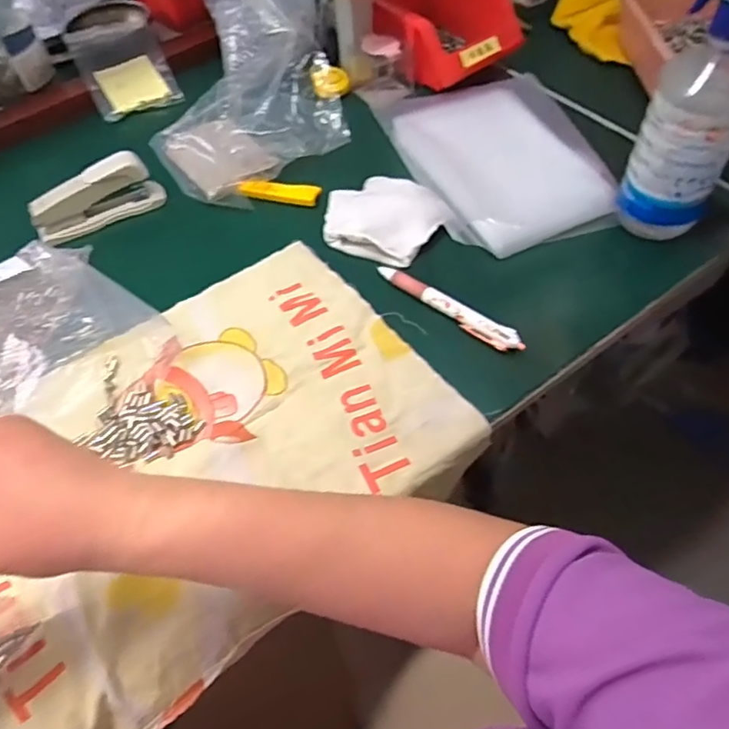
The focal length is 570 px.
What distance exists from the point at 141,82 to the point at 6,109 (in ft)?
0.540

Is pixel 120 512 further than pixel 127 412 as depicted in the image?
No

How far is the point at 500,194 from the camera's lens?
563 mm

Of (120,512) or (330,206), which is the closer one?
(120,512)

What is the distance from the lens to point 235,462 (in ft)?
1.339

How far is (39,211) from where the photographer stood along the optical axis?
1.761 ft

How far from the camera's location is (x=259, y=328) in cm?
48.4

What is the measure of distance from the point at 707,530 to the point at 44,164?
4.519 ft

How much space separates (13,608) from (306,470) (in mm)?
206

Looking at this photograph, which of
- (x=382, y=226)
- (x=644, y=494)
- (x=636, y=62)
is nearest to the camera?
(x=382, y=226)

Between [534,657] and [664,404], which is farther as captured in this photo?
[664,404]

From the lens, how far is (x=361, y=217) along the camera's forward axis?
53.6 centimetres

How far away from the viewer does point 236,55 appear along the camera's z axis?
67.4 centimetres

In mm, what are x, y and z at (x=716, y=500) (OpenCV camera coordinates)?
(715, 275, 1182)

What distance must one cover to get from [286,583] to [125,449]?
0.207m

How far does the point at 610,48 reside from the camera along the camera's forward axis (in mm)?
695

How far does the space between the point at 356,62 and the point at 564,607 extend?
23.71 inches

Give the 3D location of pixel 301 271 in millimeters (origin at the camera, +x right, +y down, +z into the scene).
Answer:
(-57, -85, 516)

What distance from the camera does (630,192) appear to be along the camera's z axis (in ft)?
1.613

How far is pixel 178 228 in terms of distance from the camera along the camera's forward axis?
696mm

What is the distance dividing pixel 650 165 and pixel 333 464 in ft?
1.139

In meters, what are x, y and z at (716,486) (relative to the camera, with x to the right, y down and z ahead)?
(0.708, 0.245, 1.171)

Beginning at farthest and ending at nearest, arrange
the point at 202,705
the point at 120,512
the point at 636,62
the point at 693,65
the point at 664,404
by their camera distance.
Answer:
1. the point at 664,404
2. the point at 202,705
3. the point at 636,62
4. the point at 693,65
5. the point at 120,512
